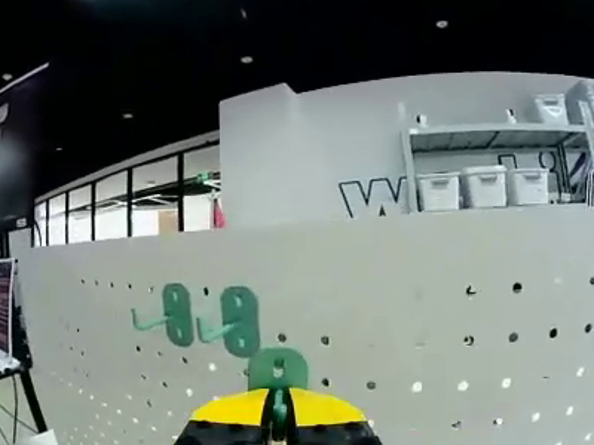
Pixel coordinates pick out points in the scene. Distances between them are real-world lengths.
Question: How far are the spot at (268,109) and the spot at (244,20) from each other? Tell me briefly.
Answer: approx 92 centimeters

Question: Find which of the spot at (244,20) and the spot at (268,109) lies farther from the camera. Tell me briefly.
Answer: Farther: the spot at (268,109)

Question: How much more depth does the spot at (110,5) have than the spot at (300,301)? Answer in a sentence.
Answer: I'd say 147 centimeters.

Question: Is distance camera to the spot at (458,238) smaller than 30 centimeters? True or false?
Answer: true

